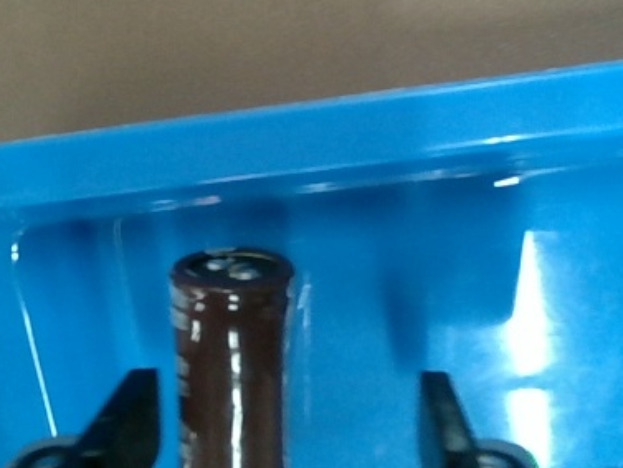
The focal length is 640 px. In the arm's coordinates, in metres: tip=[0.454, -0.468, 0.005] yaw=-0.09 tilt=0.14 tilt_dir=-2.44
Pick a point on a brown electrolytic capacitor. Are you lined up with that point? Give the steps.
Brown electrolytic capacitor: at (232, 381)
Going straight down, the gripper lands at: (287, 423)
Error right in the image ~ -0.010 m
Error up in the image ~ 0.020 m
Image right, in the arm's axes = (cos(yaw), sin(yaw)) = (cos(-0.09), sin(-0.09)) = (0.996, -0.090)
Image up, in the arm's axes = (-sin(yaw), cos(yaw)) = (0.090, 0.996)
Move = error right * image right + error up * image up = -0.010 * (0.996, -0.090) + 0.020 * (0.090, 0.996) = (-0.008, 0.021) m
New position = tip + move = (0.454, -0.468) + (-0.008, 0.021) = (0.446, -0.447) m
Length of the move = sqrt((-0.008)**2 + 0.021**2) = 0.022 m
Lined up (within 0.02 m)? 0.022 >= 0.02, so no
